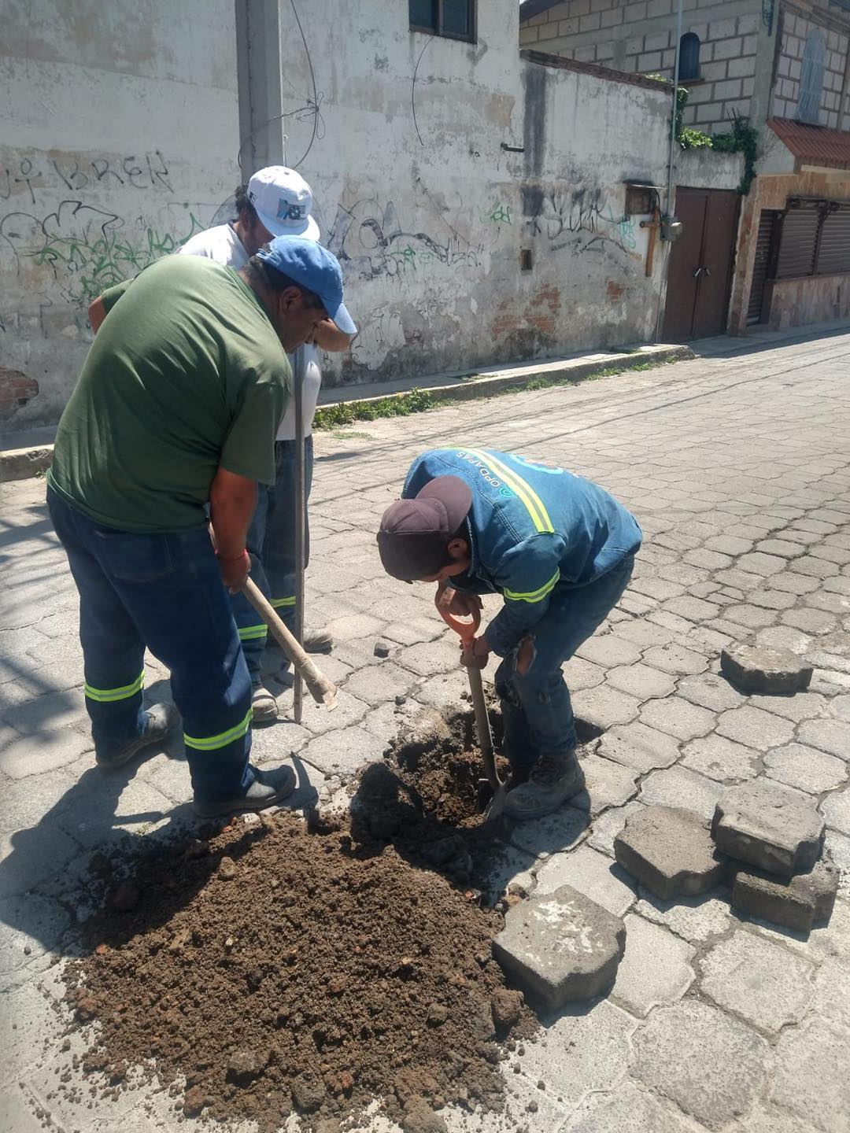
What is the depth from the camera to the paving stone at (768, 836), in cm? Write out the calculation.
Edge pixels: (711, 830), (825, 830)
True span across the view: about 33.9 cm
Span in pixels = 825 - 711 = 114 px
Focal length: about 880 px
Distance = focal length * true span / span in pixels = 880 * 33.9 / 114 = 261.7 cm
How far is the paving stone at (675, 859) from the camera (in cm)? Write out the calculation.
Edge pixels: (616, 862), (722, 862)
True span across the view: about 32.3 cm
Span in pixels = 722 - 616 = 106 px
Distance = focal length * true span / span in pixels = 880 * 32.3 / 106 = 268.2 cm
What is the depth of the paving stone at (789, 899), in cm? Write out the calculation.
Edge pixels: (730, 904), (838, 887)
True span across the view: about 31.5 cm
Span in pixels = sqrt((838 - 730)^2 + (904 - 887)^2) = 109 px
Distance = focal length * true span / span in pixels = 880 * 31.5 / 109 = 254.3 cm
